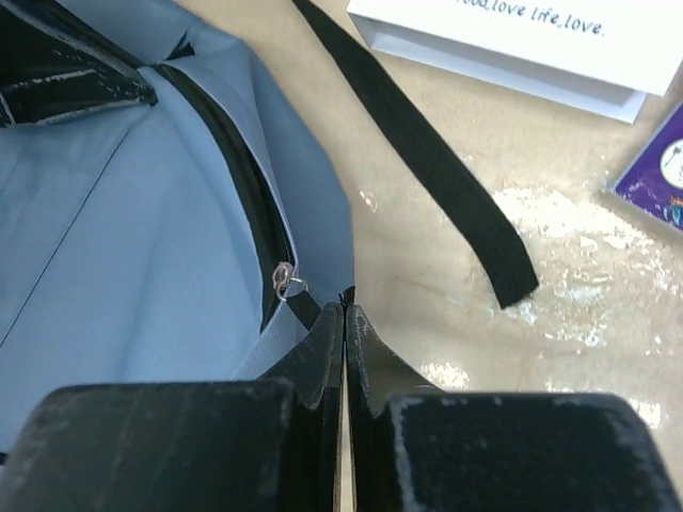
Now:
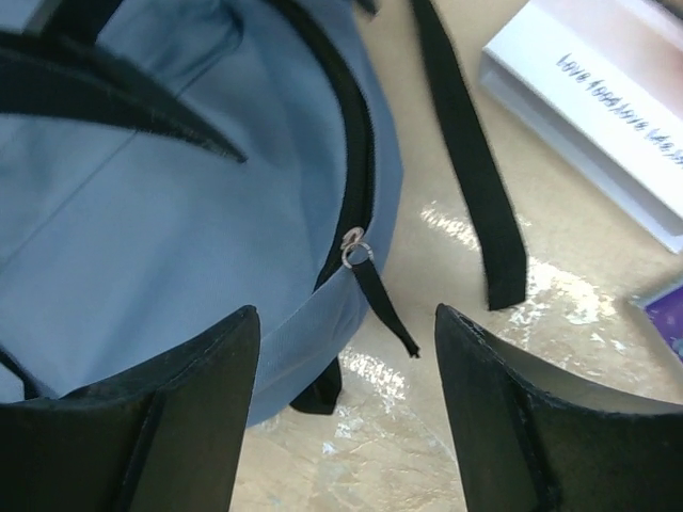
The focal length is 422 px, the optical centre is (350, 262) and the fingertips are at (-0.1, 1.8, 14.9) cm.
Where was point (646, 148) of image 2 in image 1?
[539, 30]
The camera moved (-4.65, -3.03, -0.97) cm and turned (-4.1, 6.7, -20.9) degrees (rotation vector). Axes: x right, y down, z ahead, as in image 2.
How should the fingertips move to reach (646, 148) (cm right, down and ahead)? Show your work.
Same point in image 1: (539, 30)
Lens distortion: small
Without the rotation = (539, 30) rotated by (4.1, -6.7, 20.9) degrees = (562, 78)
Parallax in x = 562 - 646 = -84 px
Pixels from centre = 562 - 350 = 212 px
Depth = (focal length * move right - pixels from centre * move ahead) / parallax = (422 * (-4.65) - 212 * (-0.97)) / (-84) = (-1962.3 - (-205.64)) / (-84) = -1756.66 / (-84) = 20.9 cm
Right of the camera: about 15.0 cm
Down from the camera: about -5.7 cm
Offset = (right, down, depth) - fingertips = (15.0, -5.7, 20.9) - (-0.1, 1.8, 14.9) = (15.1, -7.5, 6.0) cm
Between the fingers? no
